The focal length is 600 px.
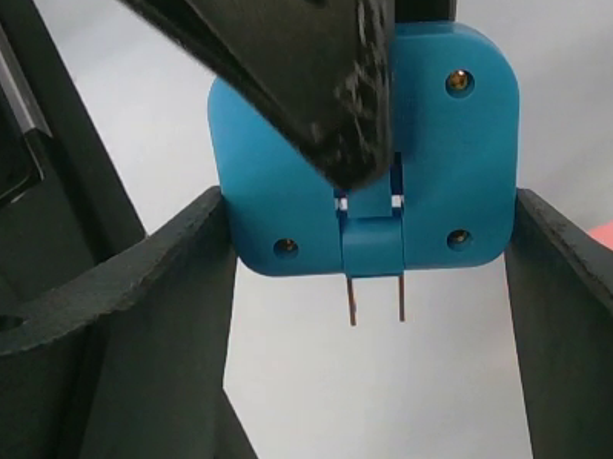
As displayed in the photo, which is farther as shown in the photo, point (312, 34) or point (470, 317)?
point (470, 317)

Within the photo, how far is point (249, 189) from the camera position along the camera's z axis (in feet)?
0.468

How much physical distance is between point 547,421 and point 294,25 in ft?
0.304

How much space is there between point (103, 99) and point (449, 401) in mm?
380

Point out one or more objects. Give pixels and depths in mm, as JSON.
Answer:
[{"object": "blue plug", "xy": [444, 145], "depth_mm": 133}]

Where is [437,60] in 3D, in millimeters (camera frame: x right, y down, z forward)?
(27, -35, 123)

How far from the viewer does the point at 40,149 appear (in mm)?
495

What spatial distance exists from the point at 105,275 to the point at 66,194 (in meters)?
0.401

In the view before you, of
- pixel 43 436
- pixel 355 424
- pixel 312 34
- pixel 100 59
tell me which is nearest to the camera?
pixel 43 436

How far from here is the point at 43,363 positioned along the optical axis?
0.076m

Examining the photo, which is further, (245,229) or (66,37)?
(66,37)

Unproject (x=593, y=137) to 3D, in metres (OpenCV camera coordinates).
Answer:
(0.192, -0.062, 0.381)

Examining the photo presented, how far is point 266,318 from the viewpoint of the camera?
1.328ft

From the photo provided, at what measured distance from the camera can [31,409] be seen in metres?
0.075

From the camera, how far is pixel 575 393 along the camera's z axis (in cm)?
10.2

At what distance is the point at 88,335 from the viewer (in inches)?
3.38

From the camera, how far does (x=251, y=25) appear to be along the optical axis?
11.1 cm
